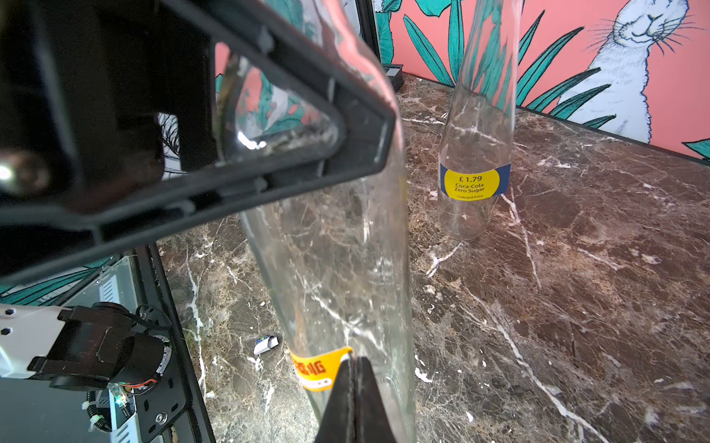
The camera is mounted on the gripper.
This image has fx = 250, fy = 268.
For the bottle near (477, 137), give the up-or-down offset from the gripper's boresight in the wrist image. A rough figure will do.
=> up 5 cm
Distance of the yellow price label near (464, 186) from the gripper fingertips? A rough figure will do.
=> 24 cm
To grab the bottle near (477, 137), do I steer left or right?
=> right
How far ahead of the fingertips is the bottle near (477, 137), measured along the gripper's pointing direction? A rough figure will do.
=> 19 cm
